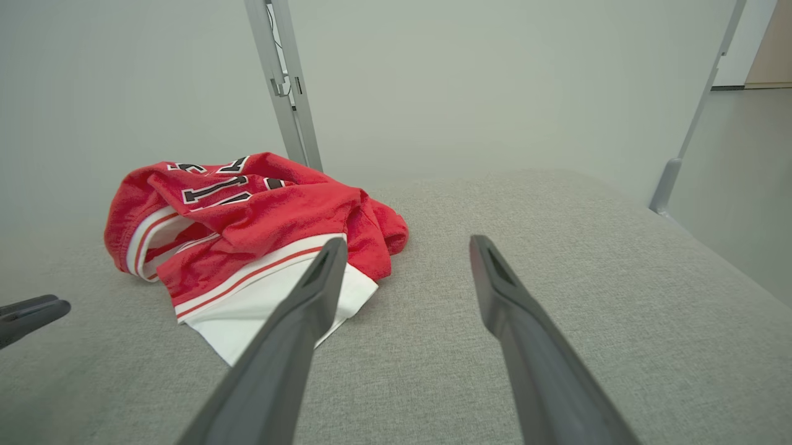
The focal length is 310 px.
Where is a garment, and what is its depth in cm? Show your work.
Location: (260, 209)
Edges: (178, 322), (306, 167)
Size in the image = sqrt((306 - 178)^2 + (322 - 167)^2) = 201 px
Actual size: about 18.1 cm
Distance from the camera = focal length * actual size / size in the image = 310 * 18.1 / 201 = 27.9 cm
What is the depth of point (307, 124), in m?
0.712
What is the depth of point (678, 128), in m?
0.765
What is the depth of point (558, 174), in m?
0.487
